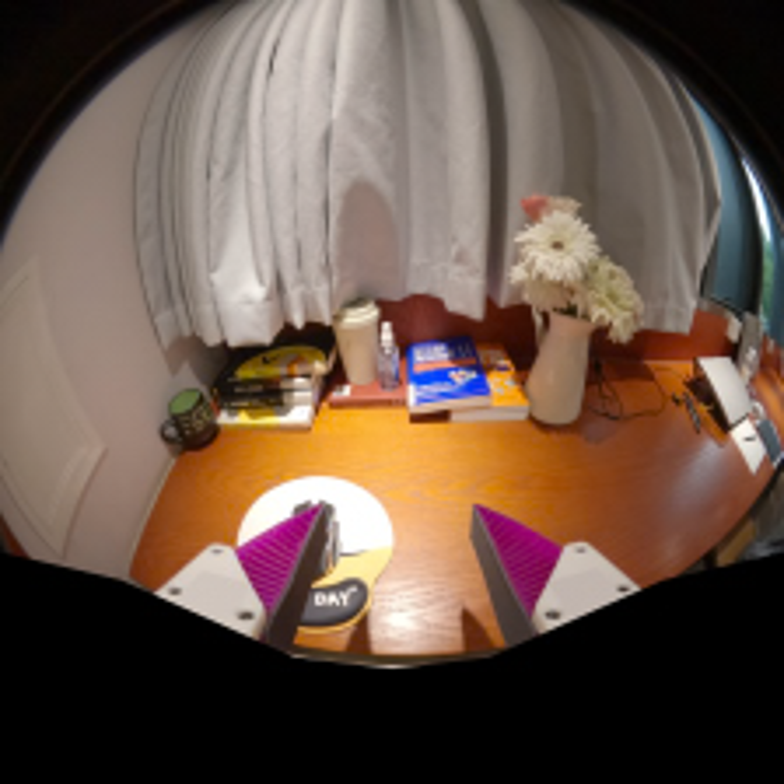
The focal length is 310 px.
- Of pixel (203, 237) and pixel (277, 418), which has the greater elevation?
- pixel (203, 237)
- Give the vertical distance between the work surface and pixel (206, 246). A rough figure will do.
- about 36 cm
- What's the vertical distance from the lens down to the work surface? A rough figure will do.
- about 39 cm
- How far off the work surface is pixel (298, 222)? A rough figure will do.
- about 36 cm
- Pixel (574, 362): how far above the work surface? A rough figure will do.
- about 13 cm
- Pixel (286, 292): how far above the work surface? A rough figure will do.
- about 25 cm
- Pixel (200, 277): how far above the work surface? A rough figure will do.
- about 32 cm
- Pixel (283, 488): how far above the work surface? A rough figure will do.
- about 0 cm
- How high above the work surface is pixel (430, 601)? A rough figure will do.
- about 0 cm
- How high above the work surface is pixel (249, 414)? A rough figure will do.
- about 2 cm
